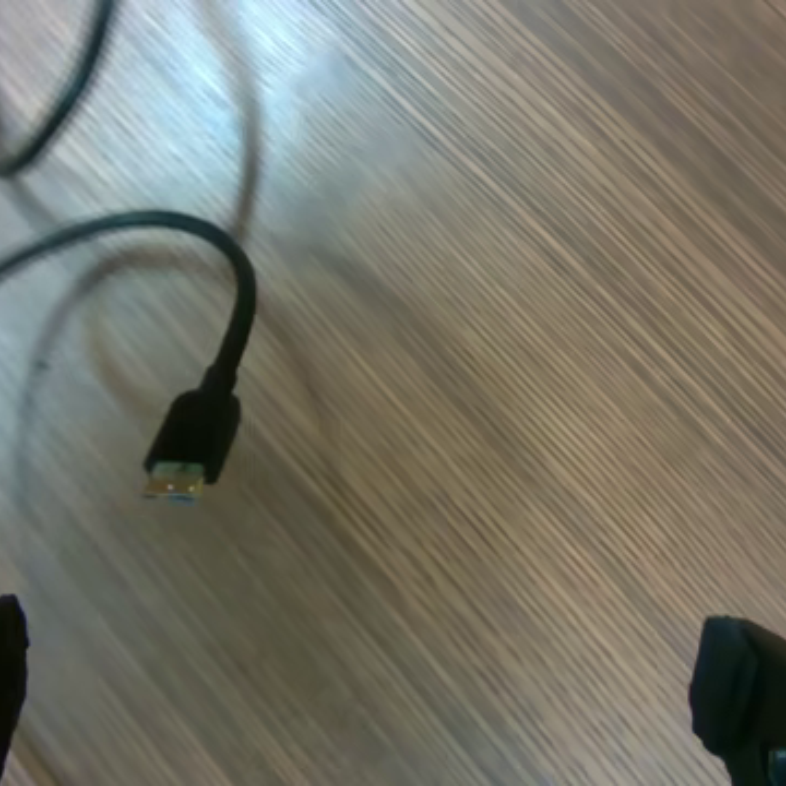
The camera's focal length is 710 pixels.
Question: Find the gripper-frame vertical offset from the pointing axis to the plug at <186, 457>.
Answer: down by 42 millimeters

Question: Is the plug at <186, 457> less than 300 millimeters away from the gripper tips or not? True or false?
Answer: true

